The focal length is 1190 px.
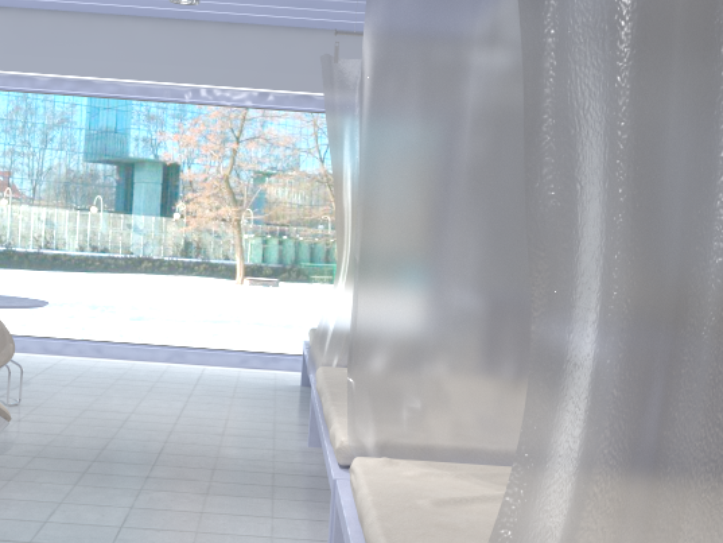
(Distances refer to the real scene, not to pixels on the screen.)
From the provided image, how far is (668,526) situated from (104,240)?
919 cm

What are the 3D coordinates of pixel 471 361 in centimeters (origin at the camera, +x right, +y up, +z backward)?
(32, -26, -351)

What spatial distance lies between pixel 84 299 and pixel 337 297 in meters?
4.95

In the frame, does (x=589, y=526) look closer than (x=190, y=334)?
Yes

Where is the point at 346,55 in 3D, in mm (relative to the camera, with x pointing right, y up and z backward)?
(-107, 1525, -8465)

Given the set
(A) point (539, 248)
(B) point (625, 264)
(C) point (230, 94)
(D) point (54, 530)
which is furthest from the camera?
(C) point (230, 94)

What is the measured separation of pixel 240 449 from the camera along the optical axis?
546cm

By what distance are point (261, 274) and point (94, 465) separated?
5.47 m

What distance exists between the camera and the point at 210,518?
163 inches

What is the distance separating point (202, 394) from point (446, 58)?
13.4 feet

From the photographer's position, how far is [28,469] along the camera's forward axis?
4664 mm

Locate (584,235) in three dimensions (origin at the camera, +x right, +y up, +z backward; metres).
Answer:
(0.24, 0.04, -1.32)

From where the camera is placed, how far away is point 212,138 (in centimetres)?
1018

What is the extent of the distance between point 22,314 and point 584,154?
30.7 ft

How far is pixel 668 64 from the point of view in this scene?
4.17 feet

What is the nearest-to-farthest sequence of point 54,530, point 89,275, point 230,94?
point 54,530 < point 230,94 < point 89,275

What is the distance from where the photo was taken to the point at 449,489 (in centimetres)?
301

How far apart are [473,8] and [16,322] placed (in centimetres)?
749

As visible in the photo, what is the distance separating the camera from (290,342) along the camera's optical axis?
10.3 metres

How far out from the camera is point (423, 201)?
3499 millimetres

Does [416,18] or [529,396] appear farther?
[416,18]

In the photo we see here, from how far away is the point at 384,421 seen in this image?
3.48 metres
